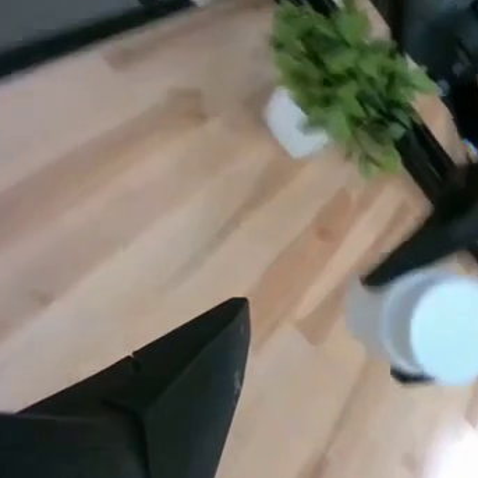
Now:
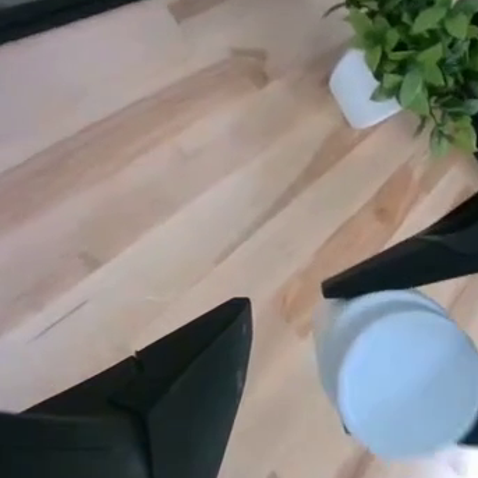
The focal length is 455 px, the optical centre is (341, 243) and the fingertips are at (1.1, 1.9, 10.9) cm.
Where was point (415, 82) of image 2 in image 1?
[340, 115]
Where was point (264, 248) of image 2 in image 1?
[213, 272]
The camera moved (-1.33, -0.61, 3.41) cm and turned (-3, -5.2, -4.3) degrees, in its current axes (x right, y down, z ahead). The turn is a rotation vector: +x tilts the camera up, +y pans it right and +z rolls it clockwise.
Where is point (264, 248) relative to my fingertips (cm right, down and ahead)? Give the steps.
Match in image 1: (213, 272)
Lens distortion: small
With the camera's turn undone = (213, 272) rotated by (3, 5.2, 4.3) degrees = (256, 240)
Shift in x = 256 − 264 = -8 px, too small to triangulate
Depth by eye ≈ 34.8 cm
Right of the camera = (x − centre x) × depth / focal length = (264 − 341) × 34.8 / 455 = -5.9 cm
Down from the camera = (y − centre y) × depth / focal length = (248 − 243) × 34.8 / 455 = 0.4 cm
Offset = (right, down, depth) − fingertips = (-5.9, 0.4, 34.8) − (1.1, 1.9, 10.9) = (-7.0, -1.5, 23.9) cm
Between the fingers? no
